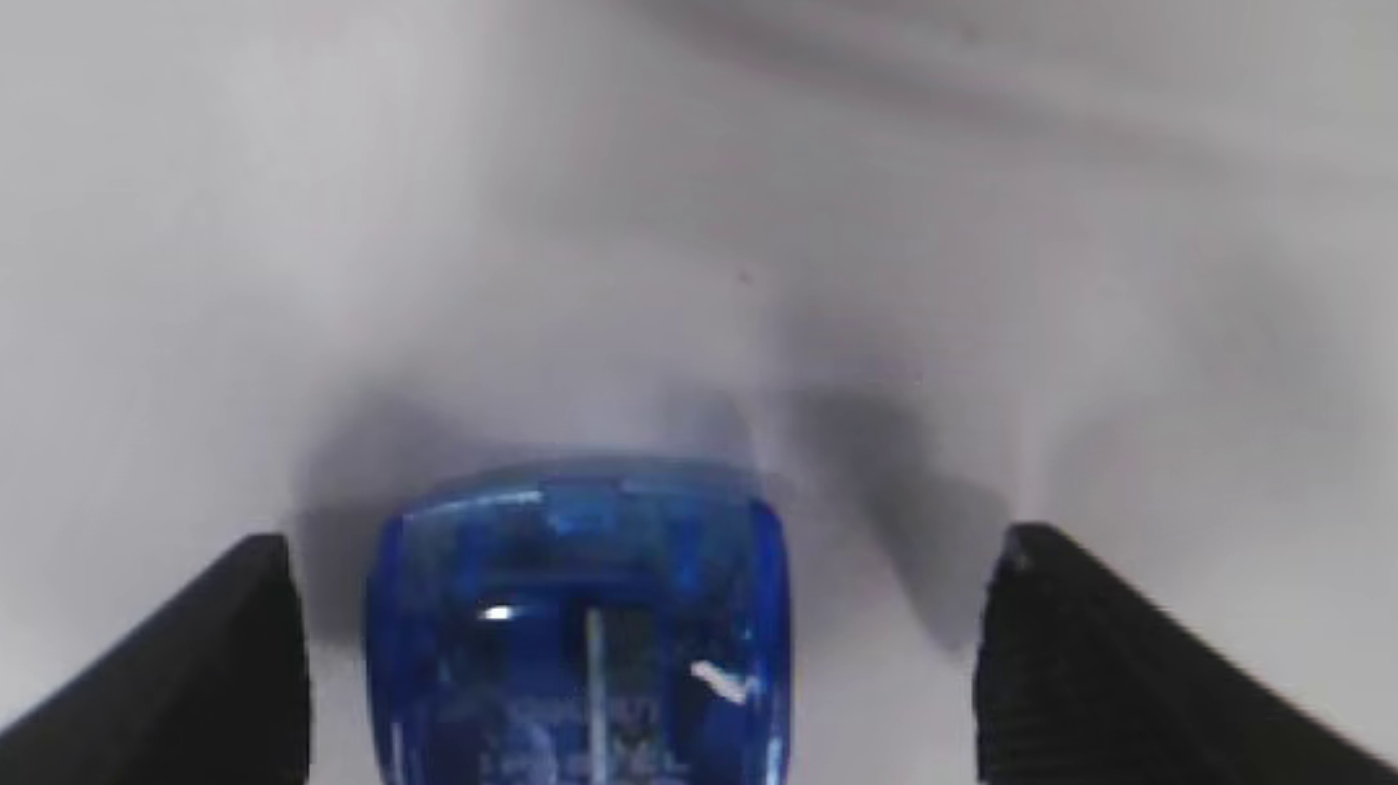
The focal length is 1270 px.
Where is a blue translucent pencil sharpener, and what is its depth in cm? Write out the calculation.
Location: (580, 622)
Endpoints: (372, 696), (788, 696)
Size in the image = 788 - 372 = 416 px
True size ≈ 3.5 cm
Depth = focal length × true size / size in the image = 1270 × 3.5 / 416 = 10.7 cm
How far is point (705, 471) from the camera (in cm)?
11.9
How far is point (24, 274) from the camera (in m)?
0.11
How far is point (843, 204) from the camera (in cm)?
11.1
